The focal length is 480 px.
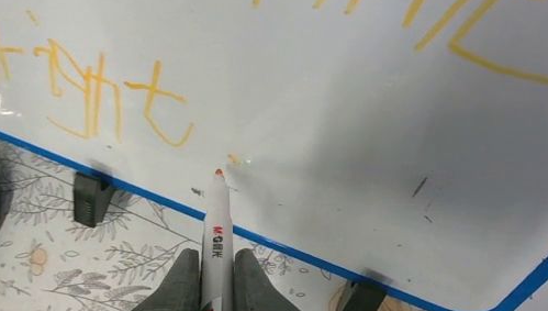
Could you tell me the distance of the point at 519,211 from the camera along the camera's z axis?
0.164 meters

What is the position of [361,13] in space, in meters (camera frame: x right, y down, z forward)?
(0.024, -0.039, 0.140)

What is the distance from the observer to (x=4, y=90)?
22.4 centimetres

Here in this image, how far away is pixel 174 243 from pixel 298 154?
0.365ft

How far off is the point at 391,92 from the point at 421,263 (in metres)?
0.081

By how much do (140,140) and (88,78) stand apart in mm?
34

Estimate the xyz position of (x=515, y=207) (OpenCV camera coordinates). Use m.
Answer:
(0.078, 0.017, 0.163)

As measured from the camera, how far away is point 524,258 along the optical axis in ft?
0.578

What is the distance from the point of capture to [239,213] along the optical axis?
22.0 centimetres

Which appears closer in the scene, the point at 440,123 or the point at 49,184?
the point at 440,123

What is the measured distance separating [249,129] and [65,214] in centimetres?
15.0

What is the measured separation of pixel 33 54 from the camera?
20.1cm

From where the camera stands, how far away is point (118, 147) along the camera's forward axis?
22.1 cm

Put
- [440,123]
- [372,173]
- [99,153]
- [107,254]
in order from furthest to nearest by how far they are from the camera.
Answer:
1. [107,254]
2. [99,153]
3. [372,173]
4. [440,123]

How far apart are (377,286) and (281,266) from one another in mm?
54

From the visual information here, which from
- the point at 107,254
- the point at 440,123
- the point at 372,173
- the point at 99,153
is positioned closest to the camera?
the point at 440,123

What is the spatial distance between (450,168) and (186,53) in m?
0.098

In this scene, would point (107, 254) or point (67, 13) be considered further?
point (107, 254)

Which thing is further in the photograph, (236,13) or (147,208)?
(147,208)

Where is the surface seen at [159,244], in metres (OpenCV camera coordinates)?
(-0.065, 0.050, 0.259)

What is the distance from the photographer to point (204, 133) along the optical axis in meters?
0.194

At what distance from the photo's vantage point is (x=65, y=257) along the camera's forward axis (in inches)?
10.43

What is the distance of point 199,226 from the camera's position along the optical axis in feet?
0.844
